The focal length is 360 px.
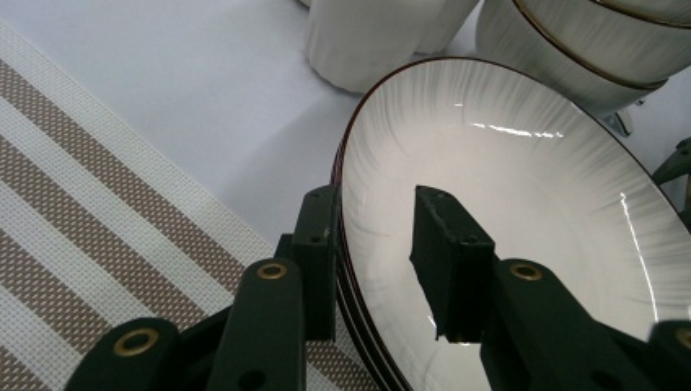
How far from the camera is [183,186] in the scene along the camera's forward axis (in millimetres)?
153

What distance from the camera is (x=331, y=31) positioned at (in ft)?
0.582

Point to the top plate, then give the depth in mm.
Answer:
(522, 178), 190 mm

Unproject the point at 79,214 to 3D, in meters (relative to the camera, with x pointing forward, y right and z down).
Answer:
(0.136, -0.103, 0.007)

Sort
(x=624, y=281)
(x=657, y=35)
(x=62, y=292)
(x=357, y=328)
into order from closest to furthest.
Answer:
(x=357, y=328)
(x=62, y=292)
(x=657, y=35)
(x=624, y=281)

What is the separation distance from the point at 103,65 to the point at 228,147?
2.84 inches

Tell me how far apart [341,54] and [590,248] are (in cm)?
16.6

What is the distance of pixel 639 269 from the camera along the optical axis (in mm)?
176

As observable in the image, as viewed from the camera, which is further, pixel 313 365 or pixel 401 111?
pixel 401 111

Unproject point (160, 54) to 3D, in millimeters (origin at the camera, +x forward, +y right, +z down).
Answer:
(181, -95, -73)

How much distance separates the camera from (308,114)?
7.55 inches

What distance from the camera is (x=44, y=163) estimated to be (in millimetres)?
140

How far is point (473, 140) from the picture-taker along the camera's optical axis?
18.6 centimetres

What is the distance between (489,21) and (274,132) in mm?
143

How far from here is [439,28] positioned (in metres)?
0.221

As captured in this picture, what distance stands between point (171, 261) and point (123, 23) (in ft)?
0.436

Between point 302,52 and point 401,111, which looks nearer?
point 401,111

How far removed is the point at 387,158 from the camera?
16.2 cm
